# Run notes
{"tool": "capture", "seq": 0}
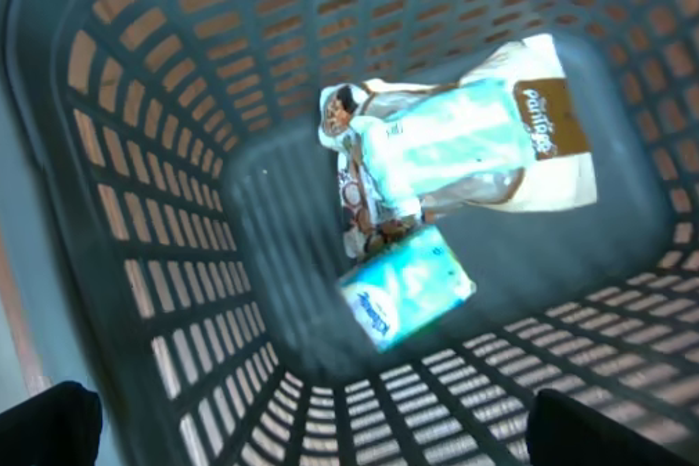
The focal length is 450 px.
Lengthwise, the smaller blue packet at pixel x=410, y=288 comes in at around 75 mm.
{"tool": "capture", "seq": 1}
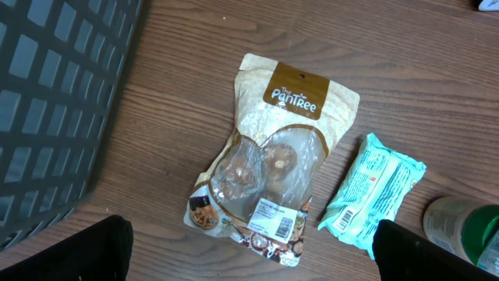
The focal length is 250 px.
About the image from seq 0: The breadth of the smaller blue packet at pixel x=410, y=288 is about 53 mm.
